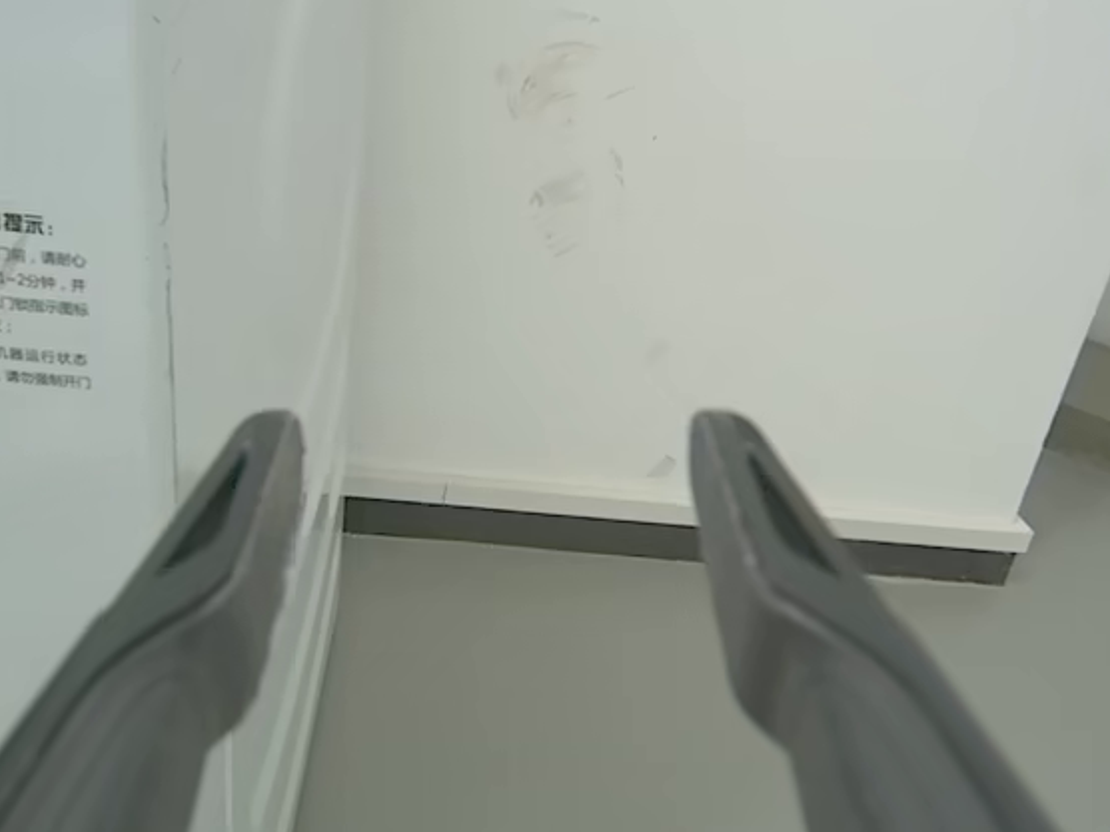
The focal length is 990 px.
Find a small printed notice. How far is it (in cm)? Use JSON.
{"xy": [18, 268], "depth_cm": 24.6}
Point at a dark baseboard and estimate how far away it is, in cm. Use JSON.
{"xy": [374, 517], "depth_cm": 102.1}
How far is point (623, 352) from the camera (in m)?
0.939
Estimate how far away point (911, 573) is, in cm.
101.9
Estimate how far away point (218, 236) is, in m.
0.298
